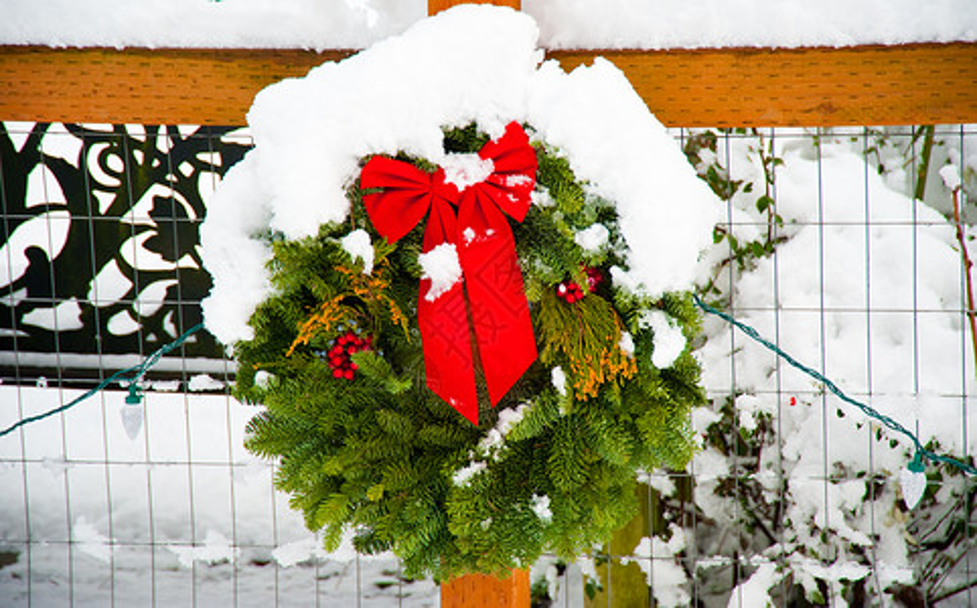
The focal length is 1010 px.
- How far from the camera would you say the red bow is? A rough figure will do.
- ~952 millimetres
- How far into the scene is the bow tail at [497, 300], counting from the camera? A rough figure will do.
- ~958 millimetres
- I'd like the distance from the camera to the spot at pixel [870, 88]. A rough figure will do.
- ~1127 millimetres
